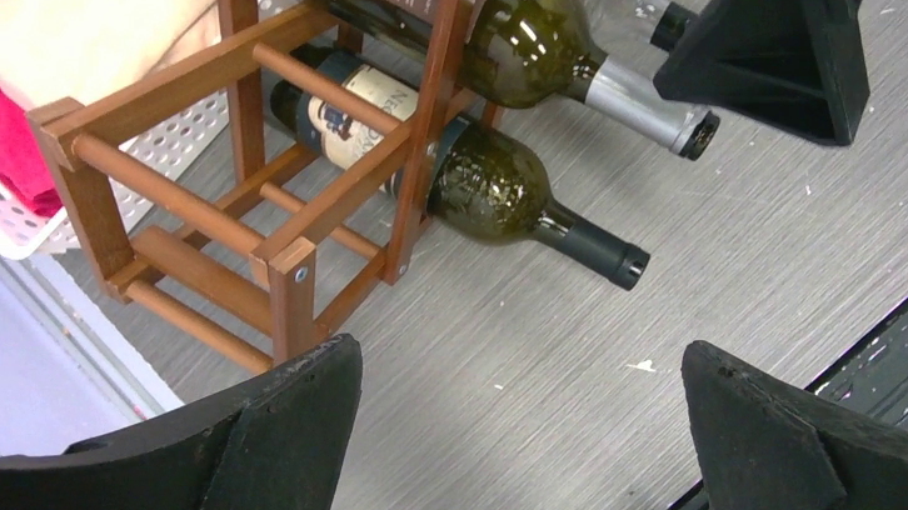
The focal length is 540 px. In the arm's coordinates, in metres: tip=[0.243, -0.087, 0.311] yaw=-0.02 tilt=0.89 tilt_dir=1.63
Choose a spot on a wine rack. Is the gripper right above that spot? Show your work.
Wine rack: at (81, 131)
Going straight down, the gripper lands at: (561, 304)
Error right in the picture ~ -0.196 m
Error up in the picture ~ 0.083 m
Picture right, in the arm's axes = (cos(yaw), sin(yaw)) = (cos(-0.02), sin(-0.02)) = (1.000, -0.020)
Picture up, in the arm's axes = (-sin(yaw), cos(yaw)) = (0.020, 1.000)
Move = error right * picture right + error up * picture up = -0.196 * (1.000, -0.020) + 0.083 * (0.020, 1.000) = (-0.194, 0.087) m
New position = tip + move = (0.243, -0.087) + (-0.194, 0.087) = (0.049, 0.000) m
Length of the move = sqrt((-0.194)**2 + 0.087**2) = 0.213 m
Lined up (within 0.02 m)? 0.213 >= 0.02, so no
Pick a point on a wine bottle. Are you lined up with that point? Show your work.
Wine bottle: at (490, 198)
Going straight down, the gripper lands at: (561, 304)
Error right in the picture ~ -0.040 m
Error up in the picture ~ 0.071 m
Picture right, in the arm's axes = (cos(yaw), sin(yaw)) = (cos(-0.02), sin(-0.02)) = (1.000, -0.020)
Picture up, in the arm's axes = (-sin(yaw), cos(yaw)) = (0.020, 1.000)
Move = error right * picture right + error up * picture up = -0.040 * (1.000, -0.020) + 0.071 * (0.020, 1.000) = (-0.039, 0.072) m
New position = tip + move = (0.243, -0.087) + (-0.039, 0.072) = (0.204, -0.015) m
Length of the move = sqrt((-0.039)**2 + 0.072**2) = 0.082 m
Lined up (within 0.02 m)? 0.082 >= 0.02, so no
